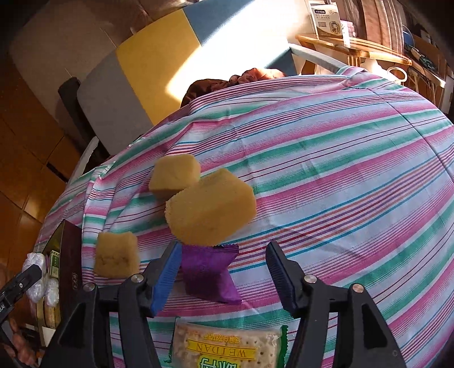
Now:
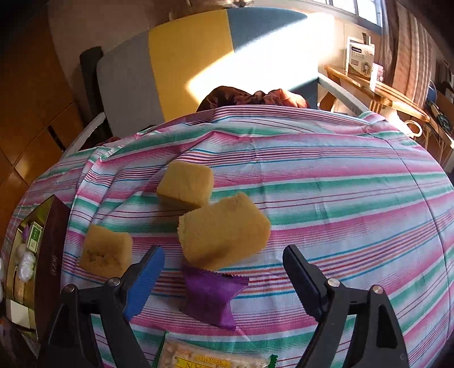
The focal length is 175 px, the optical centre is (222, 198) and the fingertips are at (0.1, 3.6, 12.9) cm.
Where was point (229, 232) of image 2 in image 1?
[210, 205]
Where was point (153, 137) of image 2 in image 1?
[140, 144]
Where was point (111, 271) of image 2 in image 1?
[122, 269]
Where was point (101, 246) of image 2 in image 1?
[110, 250]
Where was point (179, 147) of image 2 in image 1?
[165, 145]
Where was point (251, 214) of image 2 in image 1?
[230, 184]
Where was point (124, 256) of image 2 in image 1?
[130, 253]
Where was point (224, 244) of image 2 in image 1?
[207, 217]
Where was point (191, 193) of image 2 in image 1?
[178, 181]
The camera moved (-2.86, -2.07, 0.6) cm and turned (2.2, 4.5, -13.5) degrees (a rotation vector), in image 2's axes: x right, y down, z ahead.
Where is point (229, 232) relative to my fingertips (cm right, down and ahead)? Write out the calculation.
Match in image 1: (210, 205)
Lens distortion: small
Without the rotation = (210, 205) rotated by (-2.2, -4.5, 13.5) degrees = (194, 207)
Disparity in x = 194 - 229 = -35 px
Pixels from centre = 194 - 222 = -28 px
Depth = (focal length * move right - pixels from centre * move ahead) / disparity = (175 * (-2.86) - (-28) * 0.6) / (-35) = (-500.5 - (-16.8)) / (-35) = -483.7 / (-35) = 13.8 cm
Right of the camera = (x - centre x) * depth / focal length = (229 - 222) * 13.8 / 175 = 0.6 cm
Down from the camera = (y - centre y) * depth / focal length = (232 - 198) * 13.8 / 175 = 2.7 cm
Offset = (right, down, depth) - fingertips = (0.6, 2.7, 13.8) - (0.1, 3.6, 12.9) = (0.5, -0.9, 0.9) cm
Would the fingertips close on that exact spot? maybe
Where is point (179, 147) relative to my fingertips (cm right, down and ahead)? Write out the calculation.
Match in image 1: (165, 145)
Lens distortion: too large to triangulate
Depth ≈ 27.5 cm
Right of the camera ≈ -7.2 cm
Down from the camera ≈ -8.5 cm
Offset = (right, down, depth) - fingertips = (-7.2, -8.5, 27.5) - (0.1, 3.6, 12.9) = (-7.3, -12.1, 14.6) cm
Would the fingertips close on that exact spot? no
